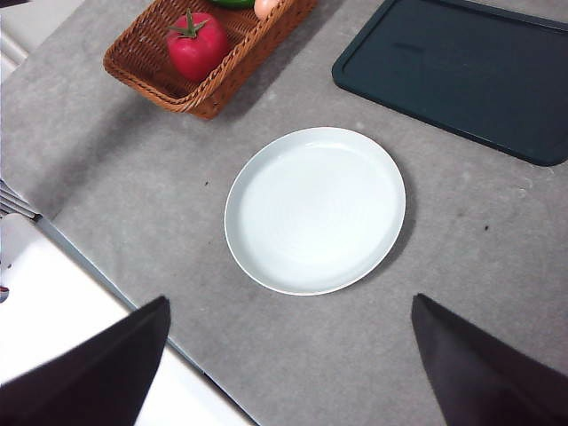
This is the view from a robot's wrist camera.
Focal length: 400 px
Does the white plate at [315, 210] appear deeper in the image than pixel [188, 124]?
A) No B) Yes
A

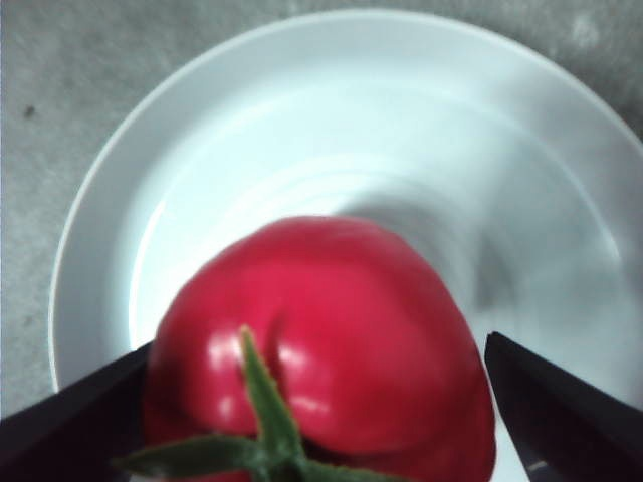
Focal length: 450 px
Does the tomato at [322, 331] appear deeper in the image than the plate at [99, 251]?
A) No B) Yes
A

